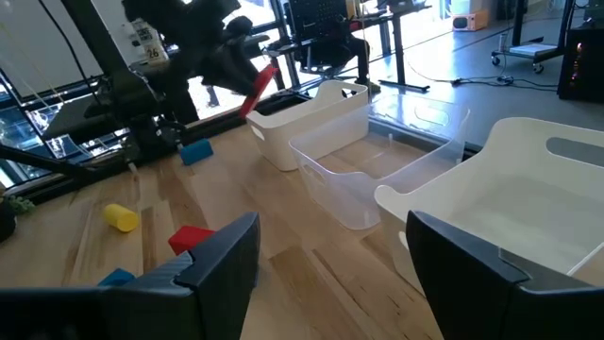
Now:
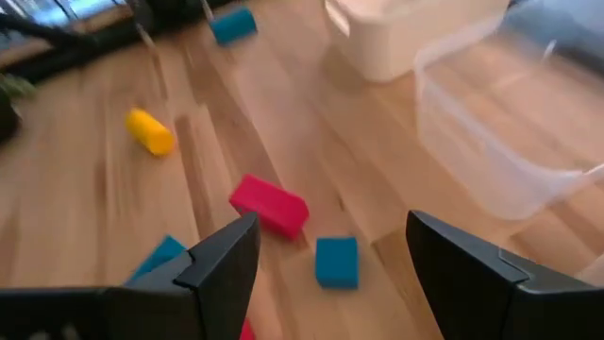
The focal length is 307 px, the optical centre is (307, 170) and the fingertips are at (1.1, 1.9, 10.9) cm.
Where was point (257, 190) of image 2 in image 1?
[190, 232]
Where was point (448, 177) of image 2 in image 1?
[326, 214]
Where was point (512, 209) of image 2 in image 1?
[359, 220]
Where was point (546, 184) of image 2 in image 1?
[359, 190]
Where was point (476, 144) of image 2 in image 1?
[320, 176]
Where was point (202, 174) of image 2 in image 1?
[155, 240]
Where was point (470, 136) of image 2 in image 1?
[316, 172]
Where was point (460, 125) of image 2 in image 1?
[313, 167]
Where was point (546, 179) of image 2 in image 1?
[355, 186]
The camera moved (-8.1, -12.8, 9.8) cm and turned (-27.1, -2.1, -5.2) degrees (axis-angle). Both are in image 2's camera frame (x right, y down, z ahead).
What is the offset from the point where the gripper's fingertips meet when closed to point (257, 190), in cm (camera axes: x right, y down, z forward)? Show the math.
In image 1: (190, 232)
Lens distortion: small
Without the rotation = (190, 232) rotated by (27.1, 2.1, 5.2) degrees = (202, 73)
Shift in y = 73 - 190 = -117 px
Pixels from centre = 73 - 170 = -97 px
Depth = (focal length * move down - pixels from centre * move ahead) / shift = (307 * (-12.8) - (-97) * 9.8) / (-117) = (-3929.6 - (-950.6)) / (-117) = -2979 / (-117) = 25.5 cm
Right of the camera = (x - centre x) * depth / focal length = (257 - 307) * 25.5 / 307 = -4.2 cm
Down from the camera = (y - centre y) * depth / focal length = (190 - 170) * 25.5 / 307 = 1.7 cm
Offset = (right, down, depth) - fingertips = (-4.2, 1.7, 25.5) - (1.1, 1.9, 10.9) = (-5.3, -0.2, 14.6) cm
Between the fingers? no
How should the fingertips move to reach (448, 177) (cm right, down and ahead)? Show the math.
In image 1: (326, 214)
Lens distortion: small
Without the rotation = (326, 214) rotated by (27.1, 2.1, 5.2) degrees = (341, 67)
Shift in y = 67 - 177 = -110 px
Pixels from centre = 67 - 170 = -103 px
Depth = (focal length * move down - pixels from centre * move ahead) / shift = (307 * (-12.8) - (-103) * 9.8) / (-110) = (-3929.6 - (-1009.4)) / (-110) = -2920.2 / (-110) = 26.5 cm
Right of the camera = (x - centre x) * depth / focal length = (448 - 307) * 26.5 / 307 = 12.2 cm
Down from the camera = (y - centre y) * depth / focal length = (177 - 170) * 26.5 / 307 = 0.6 cm
Offset = (right, down, depth) - fingertips = (12.2, 0.6, 26.5) - (1.1, 1.9, 10.9) = (11.1, -1.3, 15.6) cm
Between the fingers? no
